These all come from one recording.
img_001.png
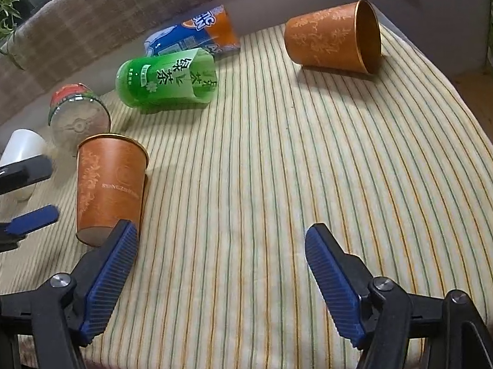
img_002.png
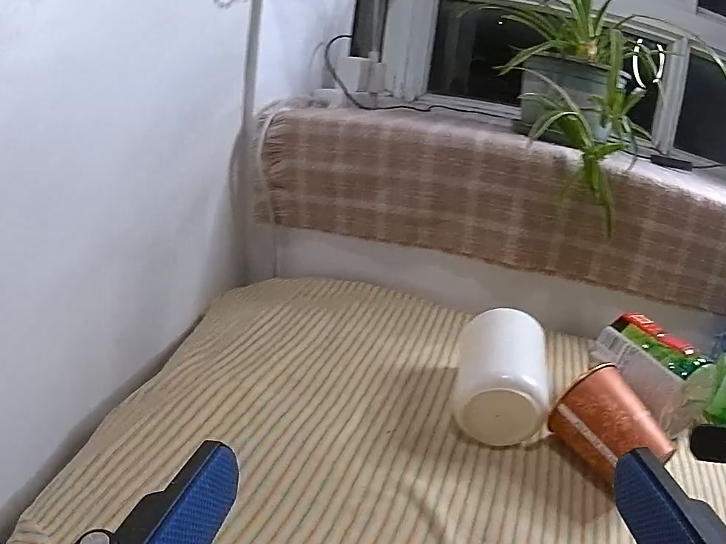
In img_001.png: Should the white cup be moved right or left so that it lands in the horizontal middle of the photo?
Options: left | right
right
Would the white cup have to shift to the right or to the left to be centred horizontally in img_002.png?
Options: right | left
left
